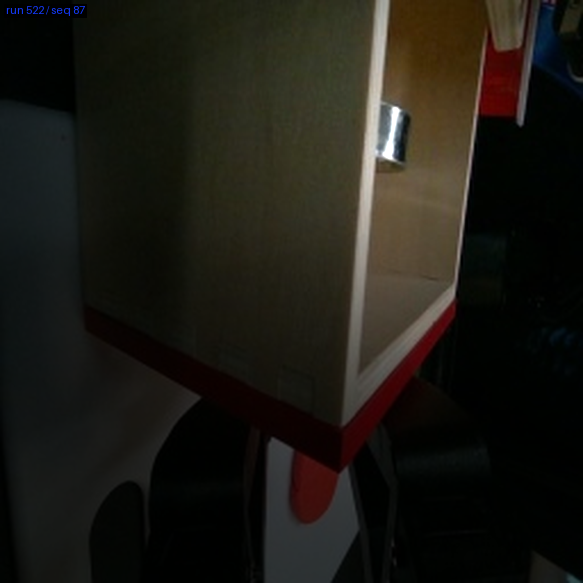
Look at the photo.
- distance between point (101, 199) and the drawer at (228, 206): 4.8 cm.
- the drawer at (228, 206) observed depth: 7.0 cm.
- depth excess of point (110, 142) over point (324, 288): 3.1 cm.
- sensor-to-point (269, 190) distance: 6.4 cm.
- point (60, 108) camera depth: 10.1 cm.
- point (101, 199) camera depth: 9.6 cm.
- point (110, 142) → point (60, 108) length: 2.4 cm.
